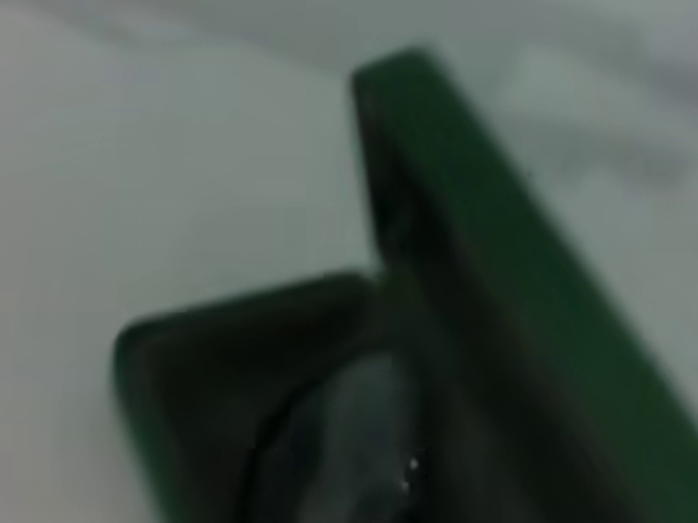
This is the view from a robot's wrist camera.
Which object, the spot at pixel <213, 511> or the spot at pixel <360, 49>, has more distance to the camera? That's the spot at pixel <360, 49>.
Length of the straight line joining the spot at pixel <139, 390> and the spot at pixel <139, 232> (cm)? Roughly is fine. About 5 centimetres.
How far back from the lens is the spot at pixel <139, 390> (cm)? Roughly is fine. About 27 centimetres from the camera.
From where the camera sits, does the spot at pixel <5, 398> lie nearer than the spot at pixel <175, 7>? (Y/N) Y.
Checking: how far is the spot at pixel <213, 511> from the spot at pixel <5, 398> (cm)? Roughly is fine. Approximately 5 centimetres.
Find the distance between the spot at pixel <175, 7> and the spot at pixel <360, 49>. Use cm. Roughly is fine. Around 5 centimetres, point to point.
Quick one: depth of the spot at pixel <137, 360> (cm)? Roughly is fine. Depth: 27 centimetres.
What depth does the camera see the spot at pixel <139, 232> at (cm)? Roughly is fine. The camera is 30 centimetres from the spot at pixel <139, 232>.
